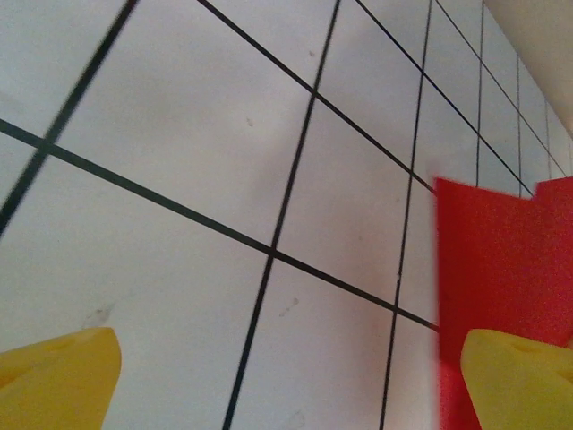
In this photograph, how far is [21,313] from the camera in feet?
0.353

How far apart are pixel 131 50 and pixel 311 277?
0.428 feet

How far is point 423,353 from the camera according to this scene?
0.232 metres

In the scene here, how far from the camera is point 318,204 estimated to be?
194 mm

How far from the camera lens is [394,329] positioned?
0.711ft

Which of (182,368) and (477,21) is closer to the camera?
(182,368)

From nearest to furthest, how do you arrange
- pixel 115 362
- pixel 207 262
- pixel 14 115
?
pixel 115 362 < pixel 14 115 < pixel 207 262

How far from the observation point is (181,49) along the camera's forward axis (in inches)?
6.19

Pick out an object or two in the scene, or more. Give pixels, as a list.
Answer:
- plane (501, 260)

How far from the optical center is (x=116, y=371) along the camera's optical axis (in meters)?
0.094

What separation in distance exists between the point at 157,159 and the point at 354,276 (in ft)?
0.403

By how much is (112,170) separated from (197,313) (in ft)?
0.210

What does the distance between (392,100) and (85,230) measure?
22.1 cm

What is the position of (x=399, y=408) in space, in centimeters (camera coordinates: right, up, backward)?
(6.8, -11.3, -20.8)

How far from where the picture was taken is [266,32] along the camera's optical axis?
0.192 m

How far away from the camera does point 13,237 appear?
0.110 m

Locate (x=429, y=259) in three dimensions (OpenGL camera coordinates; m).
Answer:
(0.104, -0.030, -0.254)

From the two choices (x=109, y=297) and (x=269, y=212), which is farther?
(x=269, y=212)
